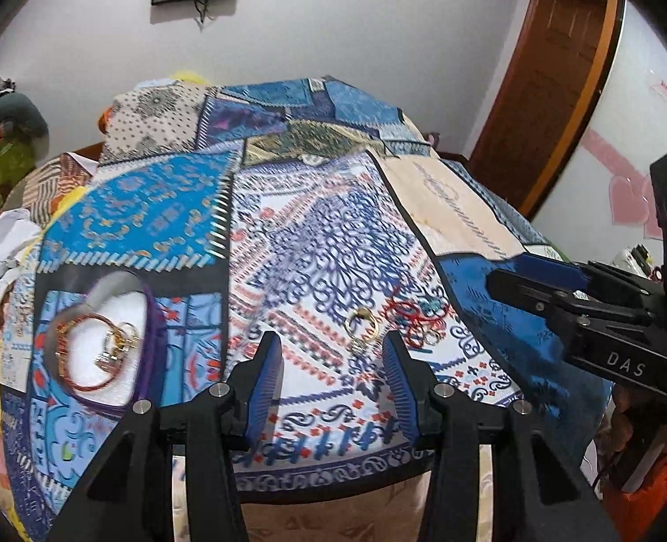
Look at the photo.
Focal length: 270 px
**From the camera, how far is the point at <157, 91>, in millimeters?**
Around 399 millimeters.

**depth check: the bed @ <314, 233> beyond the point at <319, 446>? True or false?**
True

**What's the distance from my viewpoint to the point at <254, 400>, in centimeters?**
Roughly 7.7 centimeters from the viewpoint.

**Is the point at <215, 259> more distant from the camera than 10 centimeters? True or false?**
True

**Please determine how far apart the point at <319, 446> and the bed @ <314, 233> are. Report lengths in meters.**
About 0.148 meters, straight-line.

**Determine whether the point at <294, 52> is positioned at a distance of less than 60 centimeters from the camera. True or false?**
False

